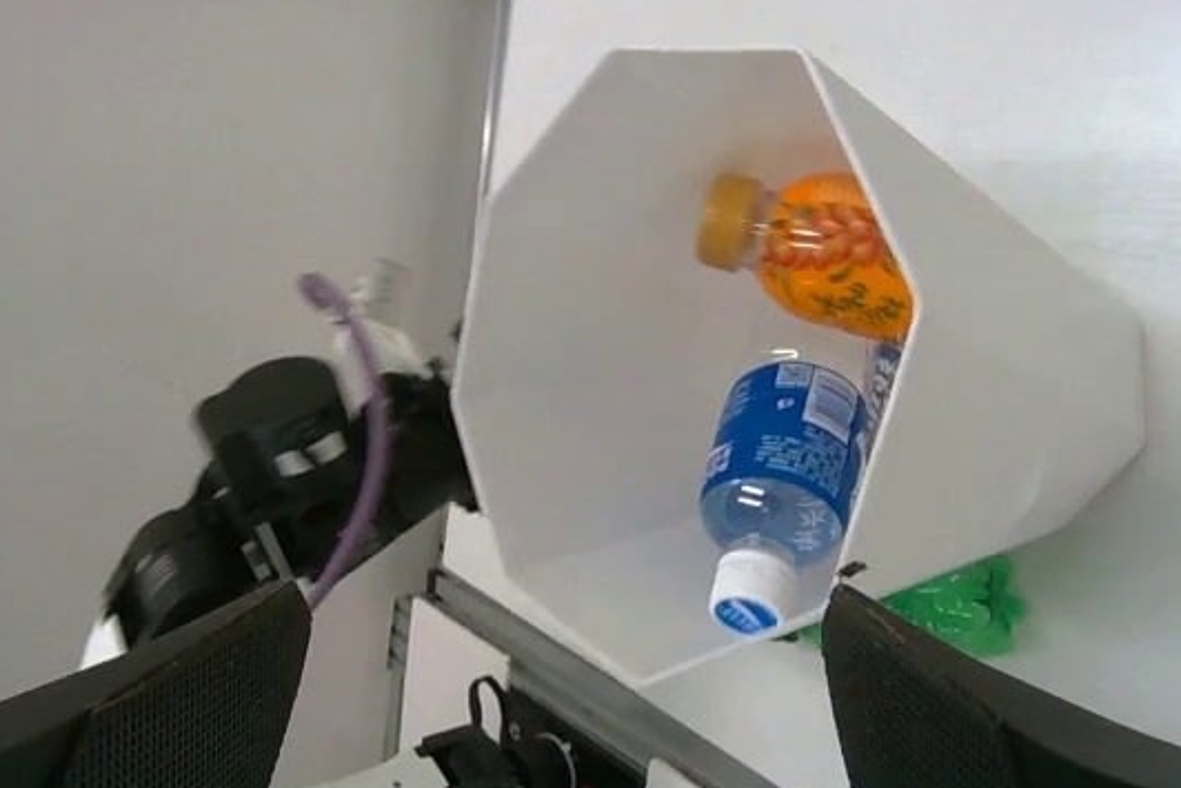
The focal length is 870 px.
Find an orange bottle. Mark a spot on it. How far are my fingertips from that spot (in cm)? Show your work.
Where the fingertips would meet: pixel (563, 594), depth ≈ 14.9 cm
Orange bottle: pixel (813, 245), depth ≈ 35.2 cm
Ahead = object depth − fingertip depth = 35.2 − 14.9 = 20.3 cm
Right of the fingertips ≈ 9.3 cm
Down from the fingertips ≈ -11.9 cm
Distance = √(ahead² + right² + down²) = √(20.3² + 9.3² + (-11.9)²) = 25.3 cm
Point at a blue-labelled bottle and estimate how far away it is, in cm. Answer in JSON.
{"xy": [784, 462], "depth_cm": 34.0}
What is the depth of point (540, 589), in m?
0.356
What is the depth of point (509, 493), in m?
0.378
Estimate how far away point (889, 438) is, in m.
0.234
